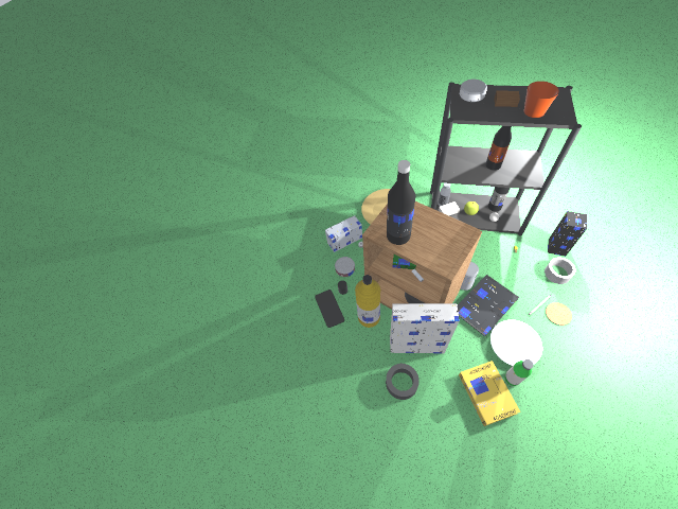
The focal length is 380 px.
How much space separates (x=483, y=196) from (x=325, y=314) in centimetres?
92.1

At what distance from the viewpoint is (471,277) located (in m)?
1.435

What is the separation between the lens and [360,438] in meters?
1.268

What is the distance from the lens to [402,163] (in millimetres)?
942

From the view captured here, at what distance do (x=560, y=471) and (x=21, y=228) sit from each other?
254.7 cm

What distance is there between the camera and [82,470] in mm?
1287

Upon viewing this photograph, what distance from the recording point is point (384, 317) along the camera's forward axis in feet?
4.903

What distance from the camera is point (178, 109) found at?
2358mm

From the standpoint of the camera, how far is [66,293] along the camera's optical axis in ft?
5.529

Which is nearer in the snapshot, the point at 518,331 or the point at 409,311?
the point at 409,311

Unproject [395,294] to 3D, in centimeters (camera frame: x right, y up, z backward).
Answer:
(22.9, -16.0, -152.7)

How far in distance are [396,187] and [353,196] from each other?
86.3 cm

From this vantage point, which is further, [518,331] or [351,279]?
[351,279]

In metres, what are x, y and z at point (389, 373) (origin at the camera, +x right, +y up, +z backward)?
(0.177, -0.418, -1.328)

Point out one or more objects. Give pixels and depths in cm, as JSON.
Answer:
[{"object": "cup", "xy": [539, 104], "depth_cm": 116.0}, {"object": "box", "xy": [343, 233], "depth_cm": 161.1}, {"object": "phone", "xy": [329, 309], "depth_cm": 152.5}]

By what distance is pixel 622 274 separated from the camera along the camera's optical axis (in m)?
1.508

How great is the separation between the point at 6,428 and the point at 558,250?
7.294 ft

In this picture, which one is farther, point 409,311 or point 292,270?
point 292,270
